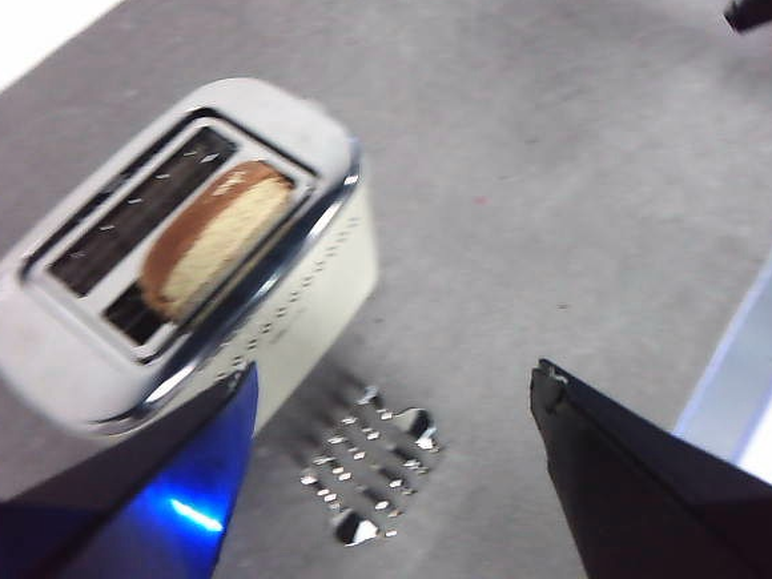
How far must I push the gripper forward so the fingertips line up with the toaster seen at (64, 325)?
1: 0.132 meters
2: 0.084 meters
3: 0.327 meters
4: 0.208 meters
4

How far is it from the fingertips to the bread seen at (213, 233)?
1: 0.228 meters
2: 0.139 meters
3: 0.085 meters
1

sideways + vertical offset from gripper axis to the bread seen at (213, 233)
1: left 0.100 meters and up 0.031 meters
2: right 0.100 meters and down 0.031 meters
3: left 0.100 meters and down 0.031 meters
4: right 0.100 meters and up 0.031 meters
3

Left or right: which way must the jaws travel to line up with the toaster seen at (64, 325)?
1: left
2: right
1

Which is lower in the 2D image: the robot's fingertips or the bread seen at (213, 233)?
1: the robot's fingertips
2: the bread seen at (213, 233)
1

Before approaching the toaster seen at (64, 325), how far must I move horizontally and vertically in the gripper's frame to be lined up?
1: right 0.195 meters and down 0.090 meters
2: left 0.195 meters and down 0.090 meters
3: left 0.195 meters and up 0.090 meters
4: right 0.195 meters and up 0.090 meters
2

